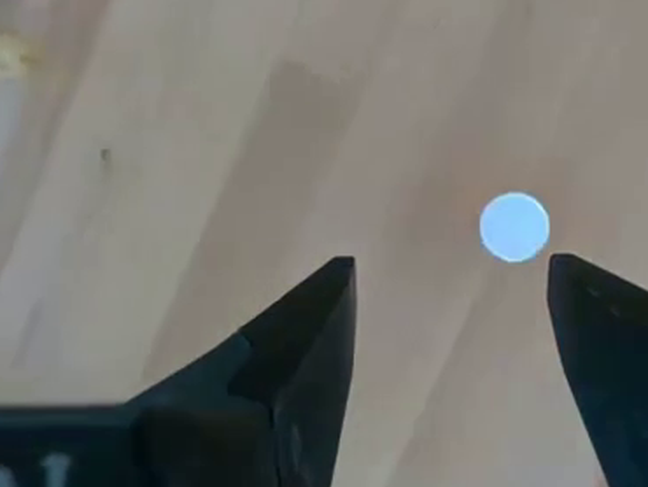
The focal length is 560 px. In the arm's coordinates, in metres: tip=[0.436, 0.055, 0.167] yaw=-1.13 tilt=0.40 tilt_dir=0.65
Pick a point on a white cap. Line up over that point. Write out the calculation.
White cap: pixel (514, 225)
Spot straight below the gripper: (445, 234)
Gap right in the picture ≈ 0.027 m
Gap up in the picture ≈ 0.007 m
Picture right, in the arm's axes = (cos(yaw), sin(yaw)) = (cos(-1.13), sin(-1.13)) = (0.427, -0.904)
Picture up, in the arm's axes = (-sin(yaw), cos(yaw)) = (0.904, 0.427)
Move = gap right · picture right + gap up · picture up = 0.027 · (0.427, -0.904) + 0.007 · (0.904, 0.427) = (0.018, -0.021) m
Goal = tip + move = (0.436, 0.055) + (0.018, -0.021) = (0.454, 0.034) m
Length of the move = √(0.018² + (-0.021)²) = 0.028 m
Lined up before the move (within 0.02 m)? 0.028 ≥ 0.02, so no
